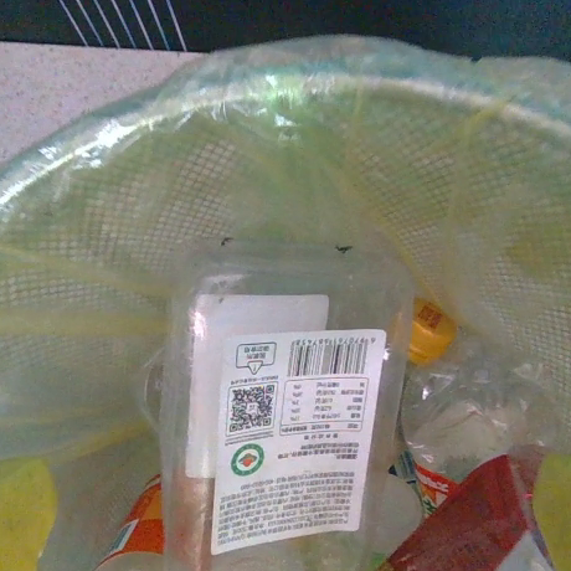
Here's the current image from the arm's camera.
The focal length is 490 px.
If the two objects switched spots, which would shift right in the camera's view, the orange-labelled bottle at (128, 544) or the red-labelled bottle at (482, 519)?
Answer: the orange-labelled bottle
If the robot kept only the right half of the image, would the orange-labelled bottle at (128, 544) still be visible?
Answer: no
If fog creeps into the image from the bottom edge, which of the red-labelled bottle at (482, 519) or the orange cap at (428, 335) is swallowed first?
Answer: the red-labelled bottle
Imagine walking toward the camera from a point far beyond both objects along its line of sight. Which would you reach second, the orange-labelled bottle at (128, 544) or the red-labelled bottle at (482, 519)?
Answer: the red-labelled bottle
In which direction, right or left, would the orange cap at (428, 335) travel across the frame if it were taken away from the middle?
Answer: right
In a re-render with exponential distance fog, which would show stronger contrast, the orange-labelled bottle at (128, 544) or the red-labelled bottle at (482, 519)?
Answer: the red-labelled bottle
